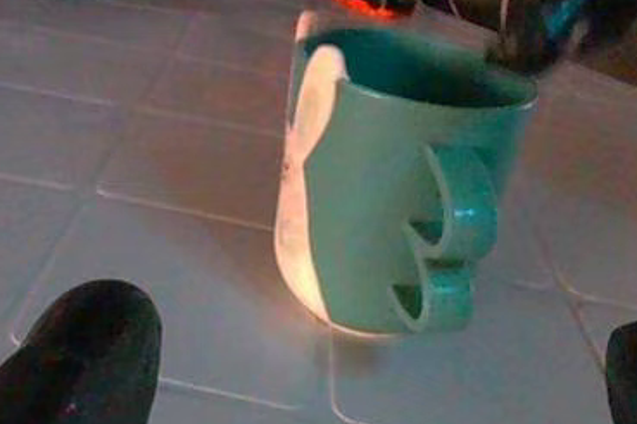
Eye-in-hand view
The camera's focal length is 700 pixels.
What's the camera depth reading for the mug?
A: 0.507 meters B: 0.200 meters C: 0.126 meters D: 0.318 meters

B

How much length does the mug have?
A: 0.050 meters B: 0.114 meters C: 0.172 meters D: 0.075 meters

B

